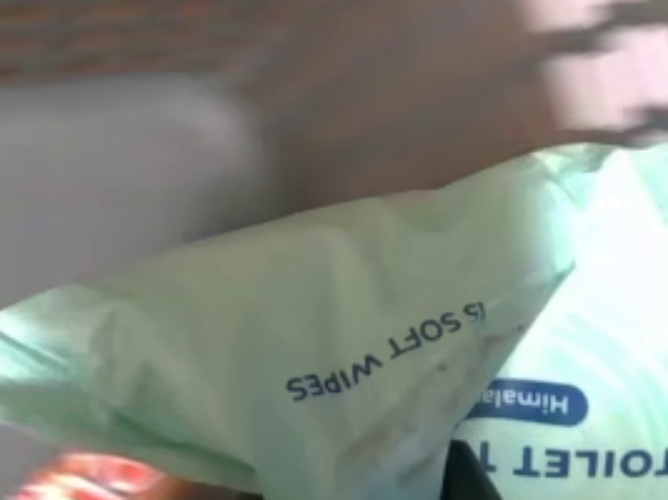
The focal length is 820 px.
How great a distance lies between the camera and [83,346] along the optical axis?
84 millimetres

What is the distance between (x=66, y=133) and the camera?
0.343m

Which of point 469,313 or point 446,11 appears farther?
point 446,11

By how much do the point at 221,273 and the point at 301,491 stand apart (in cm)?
2.3

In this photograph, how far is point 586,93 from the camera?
0.266 m

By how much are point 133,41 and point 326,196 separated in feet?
0.358

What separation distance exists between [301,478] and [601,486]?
37 mm

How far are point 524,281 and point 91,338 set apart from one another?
46mm

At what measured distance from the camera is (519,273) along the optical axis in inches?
3.44

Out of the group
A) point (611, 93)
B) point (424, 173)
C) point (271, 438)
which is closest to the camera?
point (271, 438)

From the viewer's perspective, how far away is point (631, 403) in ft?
0.301

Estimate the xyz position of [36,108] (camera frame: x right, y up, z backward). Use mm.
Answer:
(-123, 59, -336)

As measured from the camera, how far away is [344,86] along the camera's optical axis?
35.3 cm

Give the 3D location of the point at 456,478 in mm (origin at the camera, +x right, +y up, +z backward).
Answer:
(13, -23, -84)

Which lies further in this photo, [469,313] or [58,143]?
[58,143]

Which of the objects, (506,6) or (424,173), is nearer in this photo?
(506,6)

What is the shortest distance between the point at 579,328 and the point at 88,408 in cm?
5.3

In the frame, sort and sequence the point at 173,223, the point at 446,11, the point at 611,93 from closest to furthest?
the point at 611,93 → the point at 446,11 → the point at 173,223

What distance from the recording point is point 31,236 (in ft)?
1.080

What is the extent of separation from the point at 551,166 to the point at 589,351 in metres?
0.022

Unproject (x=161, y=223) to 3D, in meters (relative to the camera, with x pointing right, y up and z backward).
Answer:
(-0.076, 0.012, -0.362)

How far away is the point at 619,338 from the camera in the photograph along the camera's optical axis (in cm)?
9.2

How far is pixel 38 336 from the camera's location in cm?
8.5
